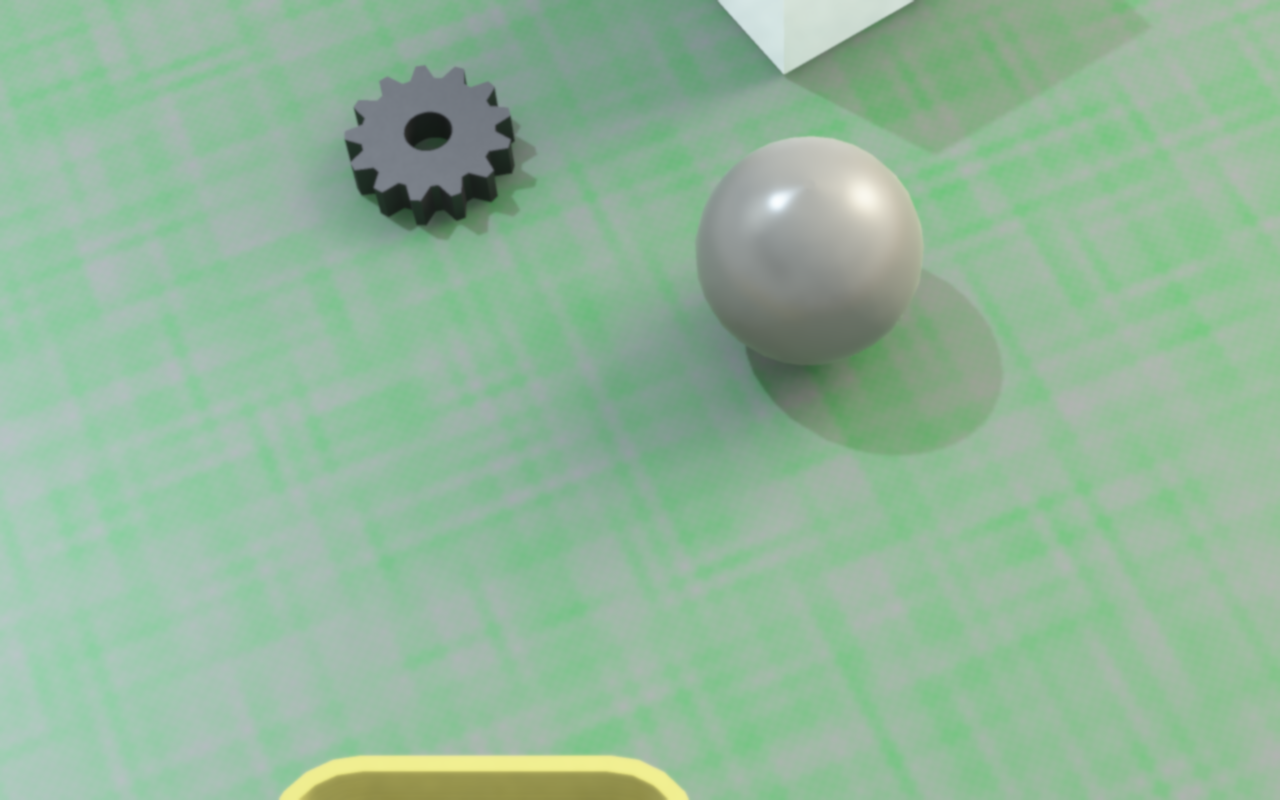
Calculate the distance from the ball at x=809, y=250 to the gear at x=441, y=168. Just about 89 mm.
Camera distance of the ball at x=809, y=250? 443 mm or so.
What distance separates the gear at x=441, y=168 from the camera? Roughly 494 mm from the viewpoint.
